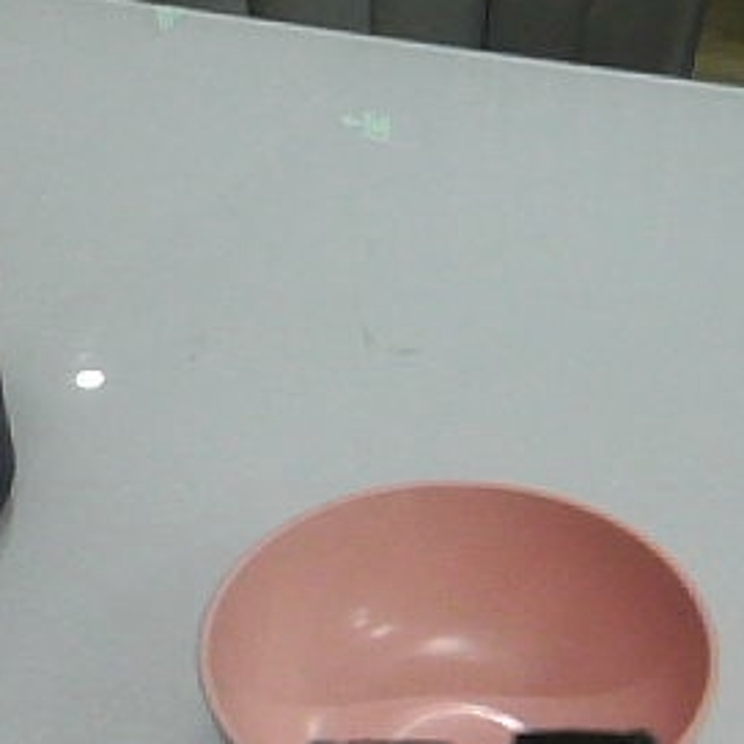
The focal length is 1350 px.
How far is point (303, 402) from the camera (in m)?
0.55
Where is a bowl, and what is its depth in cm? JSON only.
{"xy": [459, 627], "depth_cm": 41.0}
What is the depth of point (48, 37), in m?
0.91
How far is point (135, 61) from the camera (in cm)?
87.5
